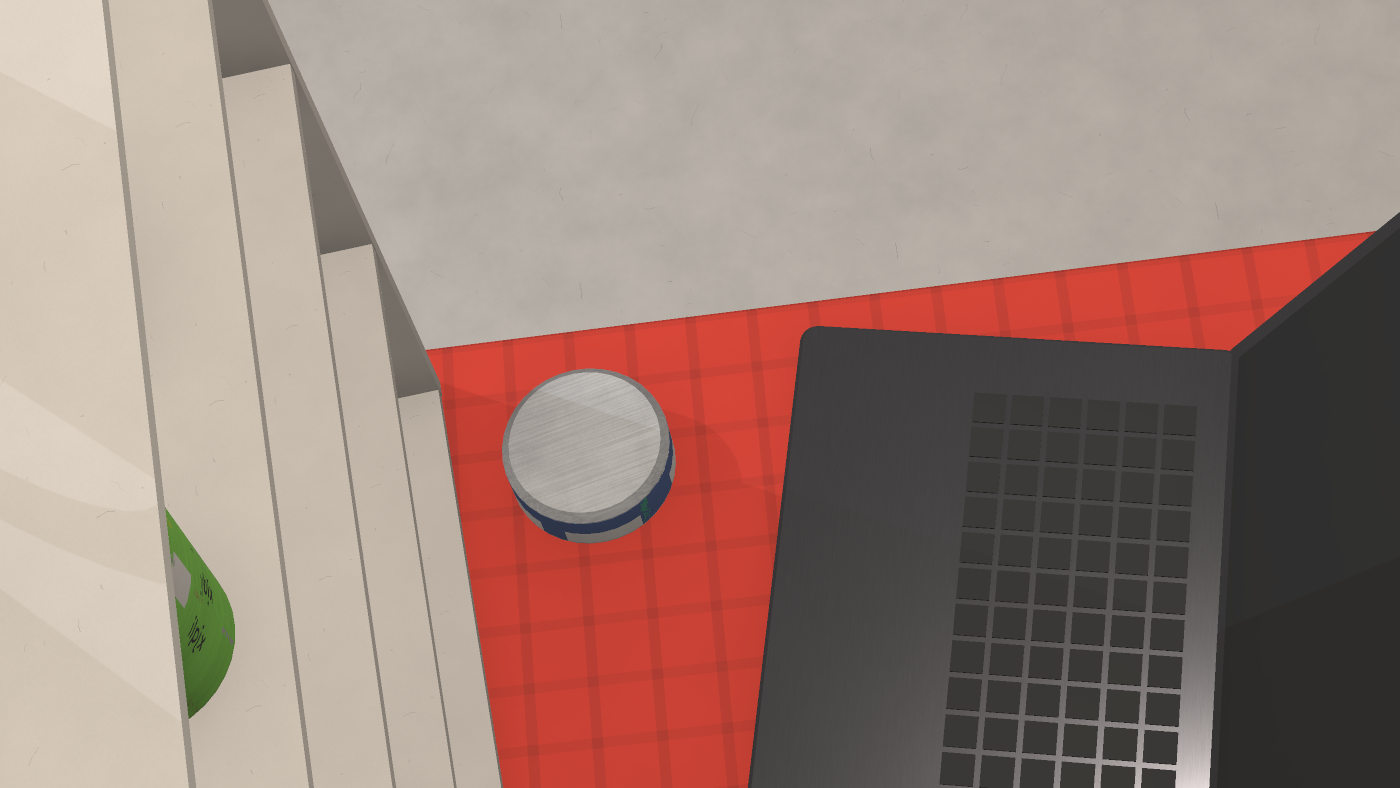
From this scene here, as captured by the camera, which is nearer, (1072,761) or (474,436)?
(1072,761)

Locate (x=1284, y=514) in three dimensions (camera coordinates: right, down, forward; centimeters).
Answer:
(27.4, 5.6, 140.1)

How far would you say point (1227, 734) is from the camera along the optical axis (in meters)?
1.41

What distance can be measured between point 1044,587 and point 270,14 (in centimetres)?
48.7

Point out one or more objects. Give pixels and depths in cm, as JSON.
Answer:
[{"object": "laptop", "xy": [1094, 557], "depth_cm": 146.7}]

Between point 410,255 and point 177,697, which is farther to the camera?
point 410,255

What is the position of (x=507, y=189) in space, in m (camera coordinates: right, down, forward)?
(-0.157, -0.167, 2.446)

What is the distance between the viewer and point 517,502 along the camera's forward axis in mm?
1528

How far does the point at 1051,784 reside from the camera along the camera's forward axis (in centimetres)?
142.1

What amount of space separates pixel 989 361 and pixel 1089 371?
5.1cm

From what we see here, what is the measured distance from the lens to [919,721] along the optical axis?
4.734 feet

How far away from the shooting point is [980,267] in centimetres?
236.8

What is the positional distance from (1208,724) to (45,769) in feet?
2.51

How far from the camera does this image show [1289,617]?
4.497 ft

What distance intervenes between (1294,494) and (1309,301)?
0.10m

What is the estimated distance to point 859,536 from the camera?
1.49m

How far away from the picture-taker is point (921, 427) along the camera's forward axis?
4.946 ft

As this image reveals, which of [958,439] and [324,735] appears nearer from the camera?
[324,735]
